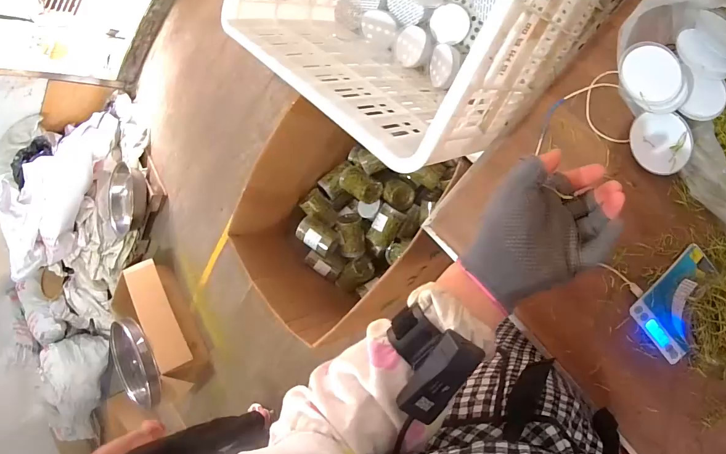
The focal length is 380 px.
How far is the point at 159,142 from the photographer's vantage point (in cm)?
249.8

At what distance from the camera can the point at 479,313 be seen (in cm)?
28.1

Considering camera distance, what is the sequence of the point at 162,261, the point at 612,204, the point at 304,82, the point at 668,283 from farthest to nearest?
the point at 162,261 > the point at 304,82 > the point at 668,283 > the point at 612,204

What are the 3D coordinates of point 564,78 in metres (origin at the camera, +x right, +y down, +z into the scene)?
(0.269, -0.210, 0.438)

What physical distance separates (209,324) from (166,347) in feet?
1.046

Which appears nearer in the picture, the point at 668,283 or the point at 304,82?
the point at 668,283

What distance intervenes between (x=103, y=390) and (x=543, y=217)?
562.5 cm

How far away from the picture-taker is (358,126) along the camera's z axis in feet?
1.478

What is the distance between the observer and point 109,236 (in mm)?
2432

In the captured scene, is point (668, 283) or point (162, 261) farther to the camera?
point (162, 261)

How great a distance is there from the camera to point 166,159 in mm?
2388

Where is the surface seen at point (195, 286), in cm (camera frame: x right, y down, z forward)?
(-106.6, 35.4, 220.8)

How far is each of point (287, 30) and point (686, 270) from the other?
2.570 feet

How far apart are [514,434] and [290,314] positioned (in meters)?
0.829

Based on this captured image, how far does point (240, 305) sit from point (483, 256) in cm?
188.0

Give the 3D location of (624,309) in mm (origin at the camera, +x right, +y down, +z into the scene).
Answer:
(331, 100, 392)

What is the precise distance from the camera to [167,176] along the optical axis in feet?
7.897

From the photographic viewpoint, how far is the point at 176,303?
2365mm

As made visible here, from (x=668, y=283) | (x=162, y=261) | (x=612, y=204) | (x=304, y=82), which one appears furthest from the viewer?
(x=162, y=261)

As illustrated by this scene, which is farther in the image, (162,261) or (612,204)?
(162,261)

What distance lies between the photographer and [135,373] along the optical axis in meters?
2.094

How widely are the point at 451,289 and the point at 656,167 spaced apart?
0.319 m

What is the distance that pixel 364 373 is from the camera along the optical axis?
273mm
